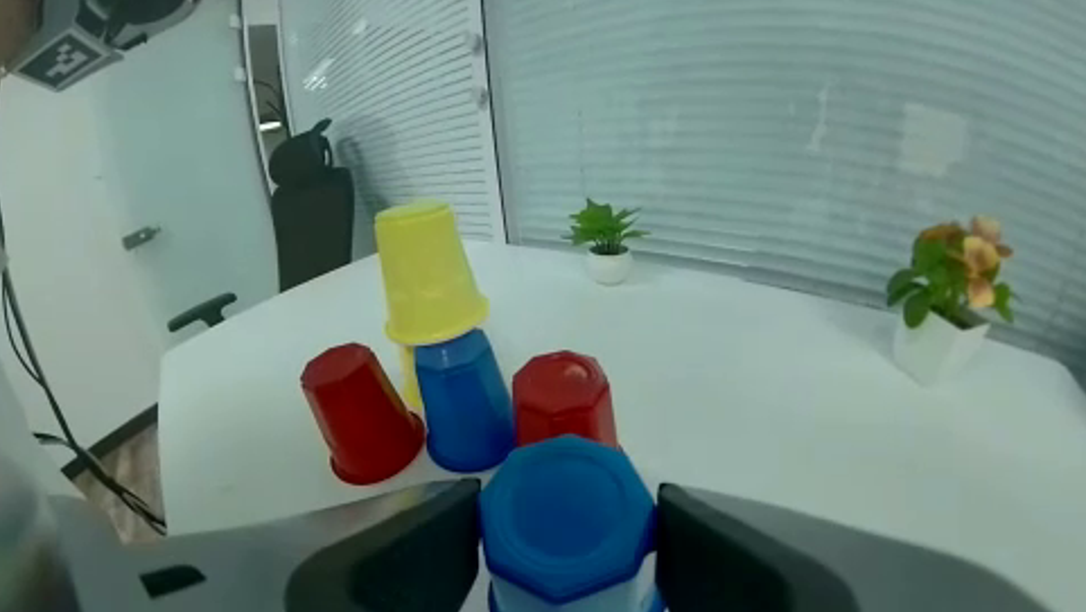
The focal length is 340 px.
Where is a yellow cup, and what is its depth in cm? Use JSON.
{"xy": [423, 274], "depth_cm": 18.5}
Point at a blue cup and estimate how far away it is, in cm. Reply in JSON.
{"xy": [567, 549], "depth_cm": 7.5}
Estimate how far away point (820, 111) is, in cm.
30.9
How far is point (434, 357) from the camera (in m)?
0.19
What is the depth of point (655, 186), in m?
0.46
